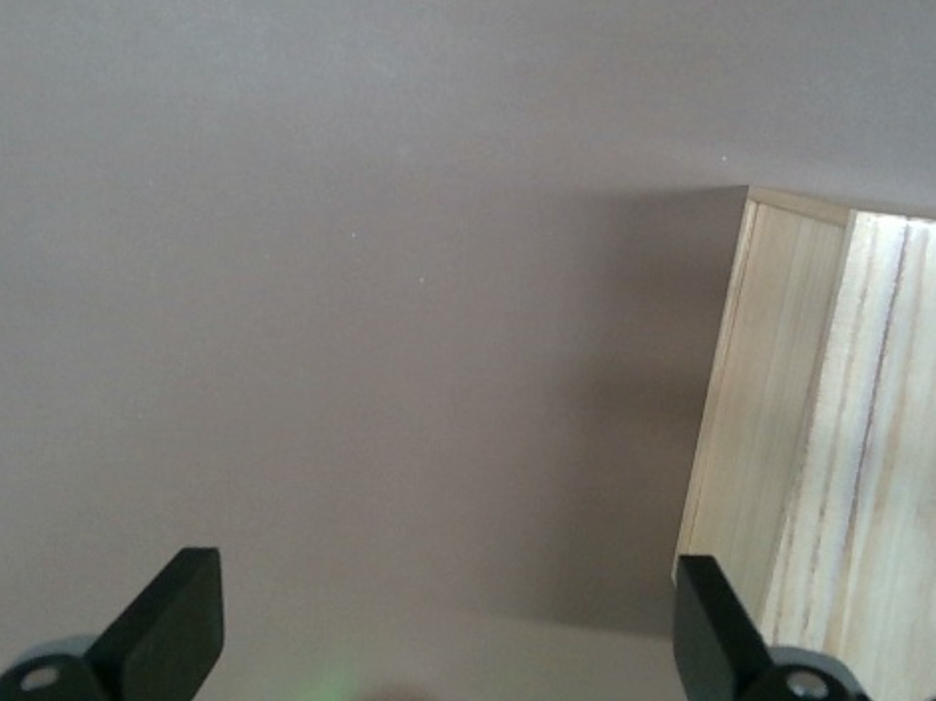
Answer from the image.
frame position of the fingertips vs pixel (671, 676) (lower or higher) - Higher
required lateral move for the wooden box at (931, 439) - Right
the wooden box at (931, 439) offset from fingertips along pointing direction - 0.262 m
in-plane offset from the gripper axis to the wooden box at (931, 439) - Right 0.252 m and down 0.034 m
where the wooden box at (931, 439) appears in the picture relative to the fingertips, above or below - Above
